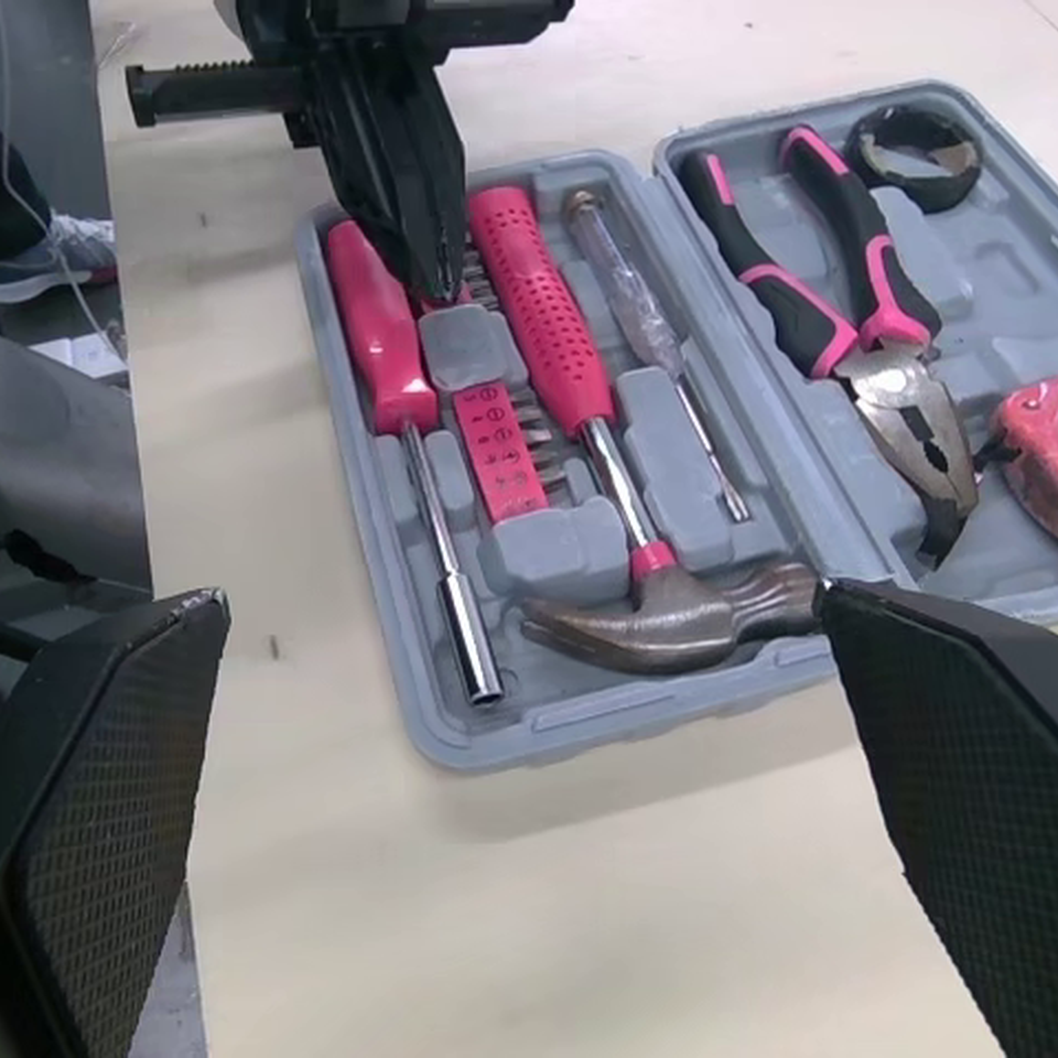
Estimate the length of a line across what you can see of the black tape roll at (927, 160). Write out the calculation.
Physical size ≈ 4.5 cm
Endpoints: (856, 126), (975, 183)
Size in pixels = √((975 - 856)² + (183 - 126)²) = 132 px
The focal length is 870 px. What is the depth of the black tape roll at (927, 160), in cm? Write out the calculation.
Depth = focal length × physical size / size in pixels = 870 × 4.5 / 132 = 29.7 cm
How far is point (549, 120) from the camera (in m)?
0.34
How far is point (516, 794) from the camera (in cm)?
21.4
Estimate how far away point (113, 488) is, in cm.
40.2
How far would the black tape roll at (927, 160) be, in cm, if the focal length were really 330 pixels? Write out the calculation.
Depth = focal length × physical size / size in pixels = 330 × 4.5 / 132 = 11.2 cm
